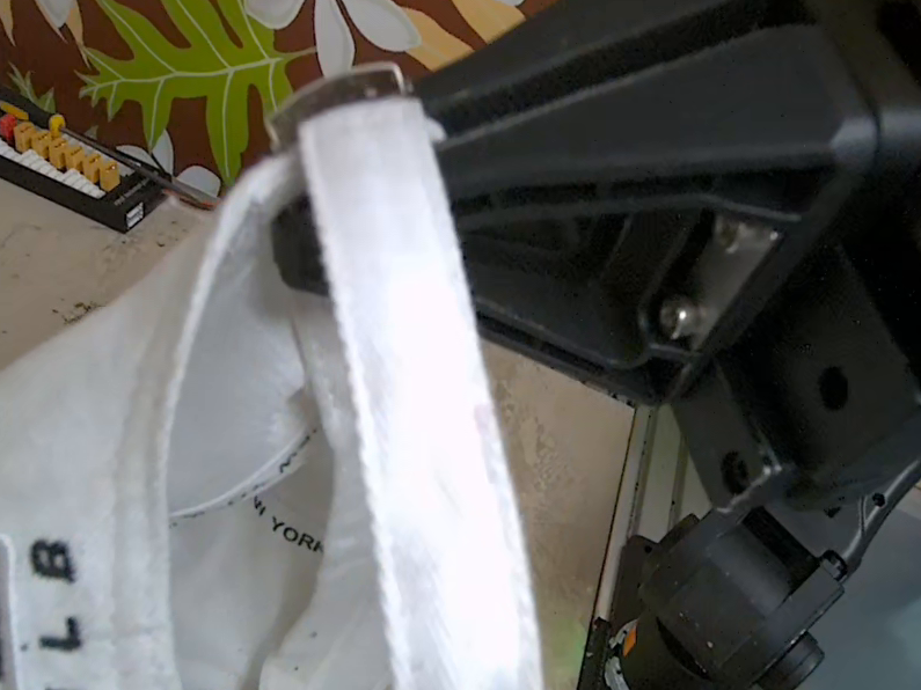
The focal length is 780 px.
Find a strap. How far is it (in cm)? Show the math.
Position in the image: (416, 443)
Edges: (366, 502), (511, 477)
Size in the image = √((511 − 366)² + (502 − 477)²) = 147 px
Physical size ≈ 1.6 cm
Distance from the camera = focal length × physical size / size in the image = 780 × 1.6 / 147 = 8.5 cm
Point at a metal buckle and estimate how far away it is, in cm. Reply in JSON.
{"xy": [344, 92], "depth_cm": 10.3}
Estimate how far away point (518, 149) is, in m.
0.107
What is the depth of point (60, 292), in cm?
53.7
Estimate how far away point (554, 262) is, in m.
0.140
